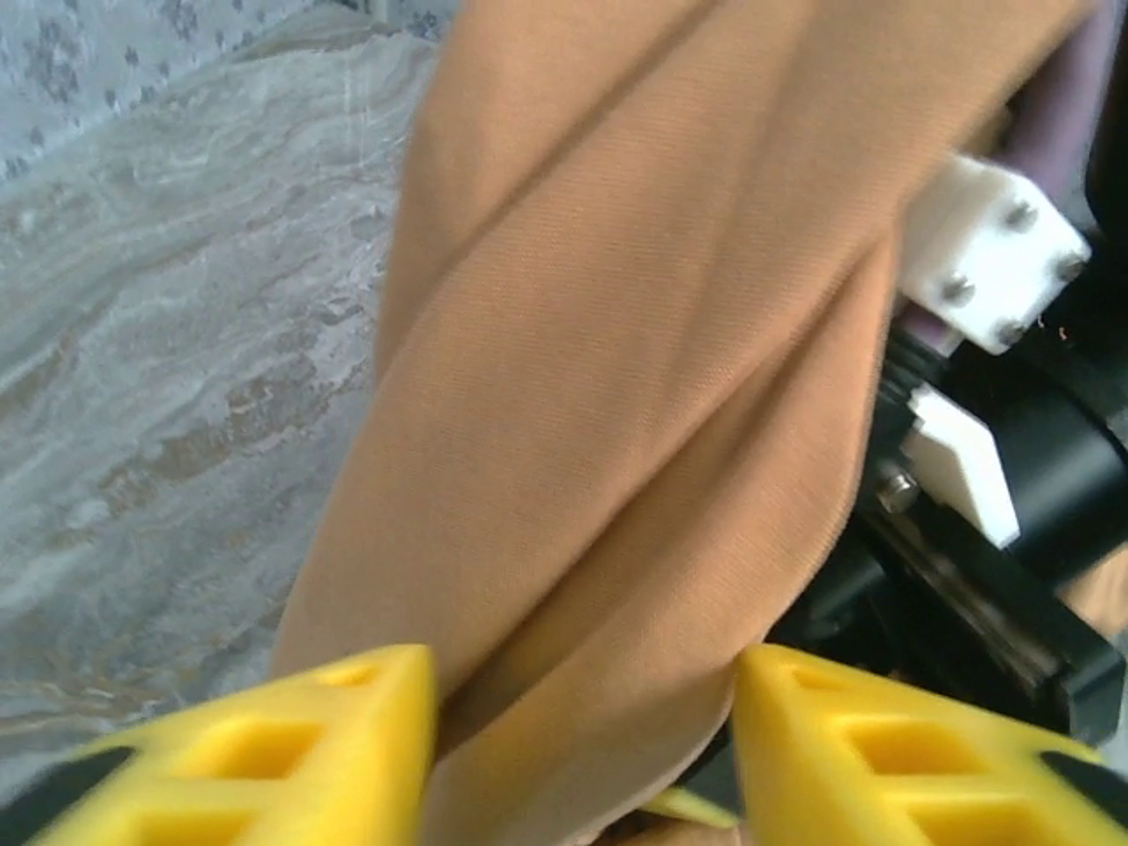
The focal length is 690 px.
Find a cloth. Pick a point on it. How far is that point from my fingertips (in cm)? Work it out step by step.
Where the fingertips would meet: at (582, 684), depth: about 9.3 cm
Cloth: at (596, 480), depth: about 8.2 cm
Forward = object depth - fingertip depth = 8.2 - 9.3 = -1.1 cm
Right of the fingertips: about 0.2 cm
Down from the fingertips: about -2.8 cm
Distance = sqrt(forward^2 + right^2 + down^2) = sqrt((-1.1)^2 + 0.2^2 + (-2.8)^2) = 3.0 cm
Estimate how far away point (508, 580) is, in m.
0.088
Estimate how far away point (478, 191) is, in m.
0.081
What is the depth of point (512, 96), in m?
0.079
